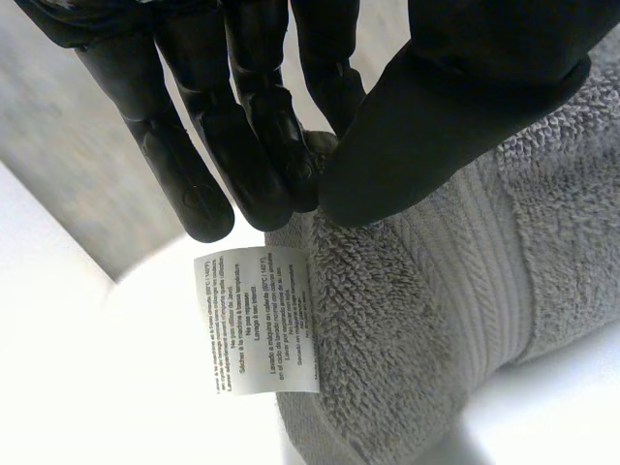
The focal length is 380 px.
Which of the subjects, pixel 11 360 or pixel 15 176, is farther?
pixel 15 176

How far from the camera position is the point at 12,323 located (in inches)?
17.47

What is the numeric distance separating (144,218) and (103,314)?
18.5 centimetres

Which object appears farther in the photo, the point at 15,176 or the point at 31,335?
the point at 15,176

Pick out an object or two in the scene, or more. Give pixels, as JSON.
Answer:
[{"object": "white care label", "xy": [258, 320]}]

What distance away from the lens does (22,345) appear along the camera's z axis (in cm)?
43.8

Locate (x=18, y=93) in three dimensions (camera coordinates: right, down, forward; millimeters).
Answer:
(-448, -218, 578)

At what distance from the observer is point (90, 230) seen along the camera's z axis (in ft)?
2.224

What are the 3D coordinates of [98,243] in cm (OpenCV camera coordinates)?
(-38.8, 1.4, 68.9)

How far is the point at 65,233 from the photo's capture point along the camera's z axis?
645 millimetres

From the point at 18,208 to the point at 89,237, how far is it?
12.6cm

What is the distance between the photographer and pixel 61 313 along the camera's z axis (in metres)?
0.526

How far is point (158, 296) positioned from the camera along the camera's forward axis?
0.562 metres

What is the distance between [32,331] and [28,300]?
1.86 inches

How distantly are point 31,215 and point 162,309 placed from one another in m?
0.275

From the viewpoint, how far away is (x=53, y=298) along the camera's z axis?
52.9 cm

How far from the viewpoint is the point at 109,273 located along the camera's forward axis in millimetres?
705

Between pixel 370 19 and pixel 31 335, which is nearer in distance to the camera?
pixel 31 335
